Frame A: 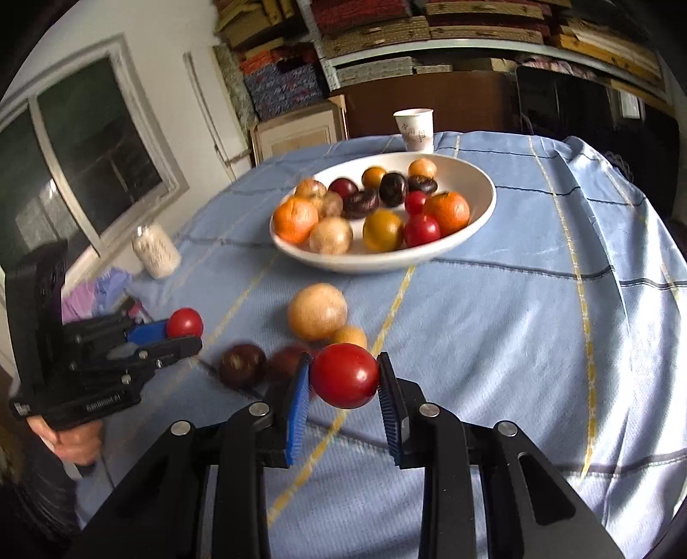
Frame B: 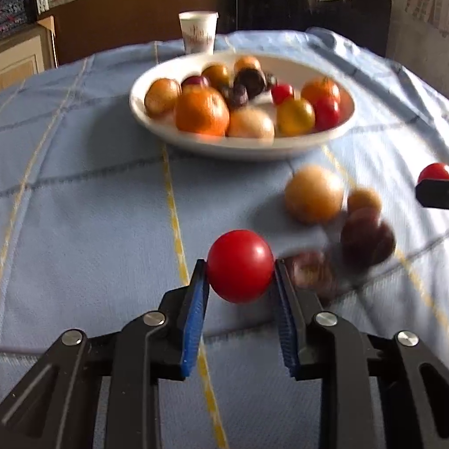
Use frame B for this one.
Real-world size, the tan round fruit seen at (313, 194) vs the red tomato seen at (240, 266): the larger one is the tan round fruit.
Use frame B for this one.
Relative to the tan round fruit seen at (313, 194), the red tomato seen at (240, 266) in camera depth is closer.
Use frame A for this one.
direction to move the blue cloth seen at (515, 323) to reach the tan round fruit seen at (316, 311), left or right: left
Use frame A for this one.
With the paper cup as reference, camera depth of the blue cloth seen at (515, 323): closer.
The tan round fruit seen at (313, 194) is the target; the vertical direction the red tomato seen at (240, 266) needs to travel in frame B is up.
